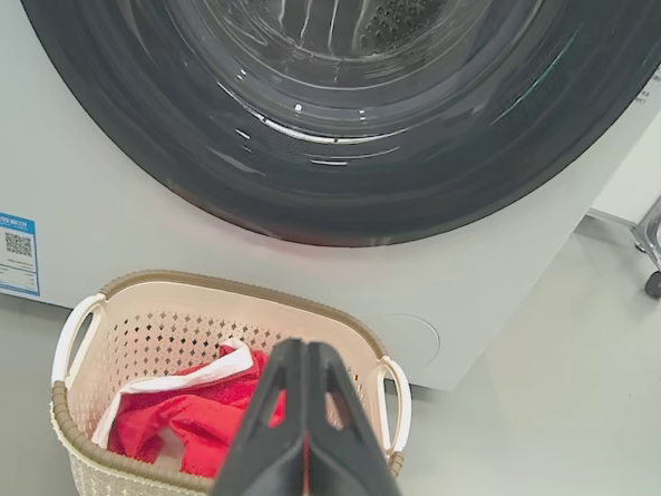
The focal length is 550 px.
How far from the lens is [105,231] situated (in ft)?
1.813

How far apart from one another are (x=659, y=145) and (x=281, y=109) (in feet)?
3.226

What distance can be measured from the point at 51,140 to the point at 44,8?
0.125 meters

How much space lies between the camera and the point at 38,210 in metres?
0.541

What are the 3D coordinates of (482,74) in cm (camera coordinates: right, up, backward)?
(12.6, 14.3, -47.2)

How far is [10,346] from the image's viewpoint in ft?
1.797

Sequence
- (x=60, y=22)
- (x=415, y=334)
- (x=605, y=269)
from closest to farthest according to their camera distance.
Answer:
(x=60, y=22)
(x=415, y=334)
(x=605, y=269)

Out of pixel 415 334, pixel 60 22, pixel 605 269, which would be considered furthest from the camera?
pixel 605 269

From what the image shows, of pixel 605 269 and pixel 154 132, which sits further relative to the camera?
pixel 605 269

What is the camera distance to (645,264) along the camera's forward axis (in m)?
1.348

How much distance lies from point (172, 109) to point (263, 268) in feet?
0.616

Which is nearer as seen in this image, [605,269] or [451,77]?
[451,77]

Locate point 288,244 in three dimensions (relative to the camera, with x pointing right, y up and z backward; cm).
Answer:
(-4.1, 0.1, -55.2)

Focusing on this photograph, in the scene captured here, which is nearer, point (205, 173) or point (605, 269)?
point (205, 173)

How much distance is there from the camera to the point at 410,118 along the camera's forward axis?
0.496 metres

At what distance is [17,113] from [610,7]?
1.595 feet

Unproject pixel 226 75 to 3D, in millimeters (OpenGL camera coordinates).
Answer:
(-88, 146, -480)

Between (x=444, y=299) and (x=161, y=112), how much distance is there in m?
0.338

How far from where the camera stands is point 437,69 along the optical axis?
0.481 metres

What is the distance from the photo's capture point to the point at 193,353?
1.854ft

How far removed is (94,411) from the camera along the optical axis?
1.492ft

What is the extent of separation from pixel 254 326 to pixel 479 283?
0.241 metres

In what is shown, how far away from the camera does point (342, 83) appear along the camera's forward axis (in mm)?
498
